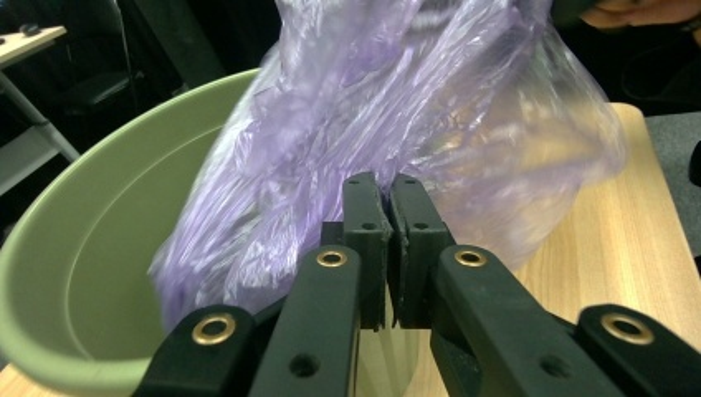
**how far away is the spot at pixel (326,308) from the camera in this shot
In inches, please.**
About 2.3 inches from the camera.

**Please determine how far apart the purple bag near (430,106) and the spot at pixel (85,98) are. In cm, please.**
I'd say 193.9 centimeters.

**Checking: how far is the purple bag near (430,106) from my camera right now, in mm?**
About 141 millimeters.

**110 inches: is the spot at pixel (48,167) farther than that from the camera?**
no

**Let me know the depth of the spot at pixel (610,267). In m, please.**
0.302 meters, roughly.

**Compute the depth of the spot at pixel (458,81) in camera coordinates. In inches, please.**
5.8 inches, roughly.

